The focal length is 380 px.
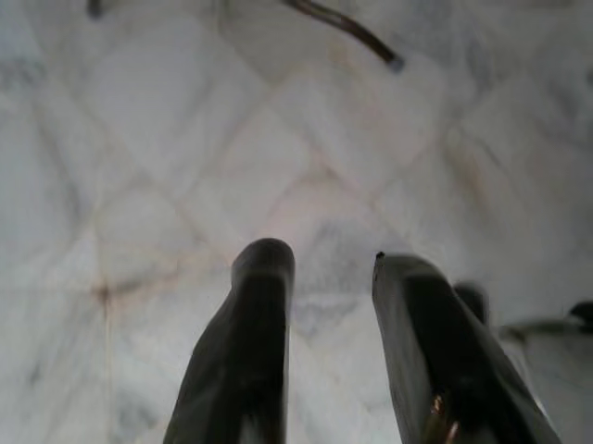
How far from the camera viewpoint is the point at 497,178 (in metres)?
0.620

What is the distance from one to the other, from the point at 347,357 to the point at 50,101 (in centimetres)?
80.5

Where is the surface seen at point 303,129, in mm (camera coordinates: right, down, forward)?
(7, -164, 672)

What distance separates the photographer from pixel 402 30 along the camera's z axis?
2.153 feet

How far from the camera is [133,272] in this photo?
0.690 m

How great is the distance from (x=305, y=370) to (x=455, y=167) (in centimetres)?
42.2

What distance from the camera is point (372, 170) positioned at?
0.648 meters

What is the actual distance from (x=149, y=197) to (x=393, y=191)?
1.457 ft

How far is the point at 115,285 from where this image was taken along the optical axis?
0.692 m

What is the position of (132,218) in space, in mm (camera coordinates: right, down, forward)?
(-313, -4, 704)

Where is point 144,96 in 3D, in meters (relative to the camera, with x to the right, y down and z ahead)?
(-0.318, -0.255, 0.769)

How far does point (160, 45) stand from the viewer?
2.607ft

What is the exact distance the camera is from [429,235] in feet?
2.054

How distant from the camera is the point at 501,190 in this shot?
0.617 meters

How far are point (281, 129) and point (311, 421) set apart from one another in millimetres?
501

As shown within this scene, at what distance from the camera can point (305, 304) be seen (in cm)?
64.3

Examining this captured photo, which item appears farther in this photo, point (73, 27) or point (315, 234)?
point (73, 27)

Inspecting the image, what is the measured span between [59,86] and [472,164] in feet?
2.786

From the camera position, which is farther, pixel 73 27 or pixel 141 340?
pixel 73 27

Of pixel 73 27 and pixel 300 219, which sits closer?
pixel 300 219

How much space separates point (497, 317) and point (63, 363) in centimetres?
75.9
